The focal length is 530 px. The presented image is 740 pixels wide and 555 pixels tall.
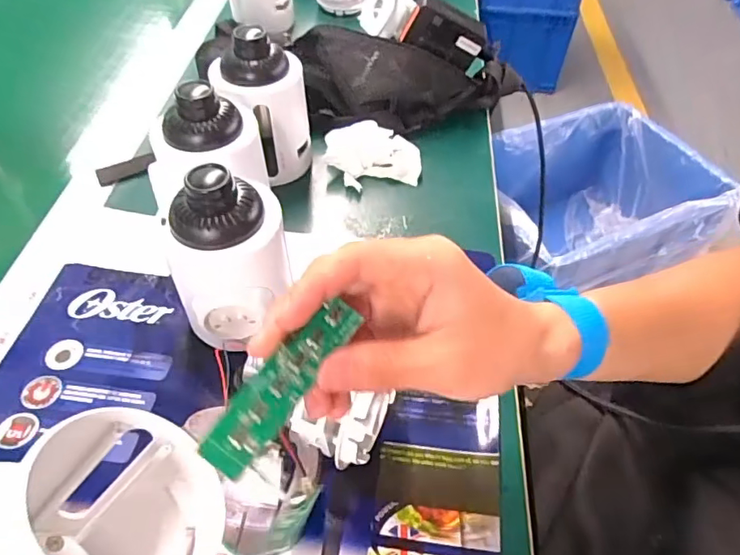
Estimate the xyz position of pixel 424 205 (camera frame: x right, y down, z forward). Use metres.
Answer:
(0.048, -0.063, 0.469)

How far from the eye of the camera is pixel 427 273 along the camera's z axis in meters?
0.219

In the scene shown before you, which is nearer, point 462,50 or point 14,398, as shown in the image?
point 14,398

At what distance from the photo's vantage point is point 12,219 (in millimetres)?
524

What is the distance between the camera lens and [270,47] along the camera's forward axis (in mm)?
421

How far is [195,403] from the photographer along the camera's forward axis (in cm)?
34.5

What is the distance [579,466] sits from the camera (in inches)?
14.61

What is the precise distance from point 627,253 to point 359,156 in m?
0.876

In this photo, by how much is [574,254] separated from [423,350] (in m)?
0.978

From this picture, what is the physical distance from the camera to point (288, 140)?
457 mm

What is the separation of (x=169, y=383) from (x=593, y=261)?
99.7 centimetres

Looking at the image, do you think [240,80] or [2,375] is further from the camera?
[240,80]

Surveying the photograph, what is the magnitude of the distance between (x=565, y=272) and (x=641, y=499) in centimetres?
83.0

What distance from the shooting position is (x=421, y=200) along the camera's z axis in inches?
18.66

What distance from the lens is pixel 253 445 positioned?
0.206m

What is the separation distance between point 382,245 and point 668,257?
3.813 ft

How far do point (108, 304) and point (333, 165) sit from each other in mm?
228

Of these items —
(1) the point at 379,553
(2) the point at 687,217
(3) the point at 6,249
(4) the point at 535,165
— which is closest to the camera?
(1) the point at 379,553

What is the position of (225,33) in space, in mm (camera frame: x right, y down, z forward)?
(-150, -254, 550)

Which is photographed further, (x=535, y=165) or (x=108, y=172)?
(x=535, y=165)

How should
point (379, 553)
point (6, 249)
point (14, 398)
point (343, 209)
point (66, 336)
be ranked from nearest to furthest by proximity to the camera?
point (379, 553), point (14, 398), point (66, 336), point (343, 209), point (6, 249)

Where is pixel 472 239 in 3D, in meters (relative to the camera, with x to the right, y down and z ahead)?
(0.085, -0.031, 0.437)

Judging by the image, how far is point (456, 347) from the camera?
218 mm
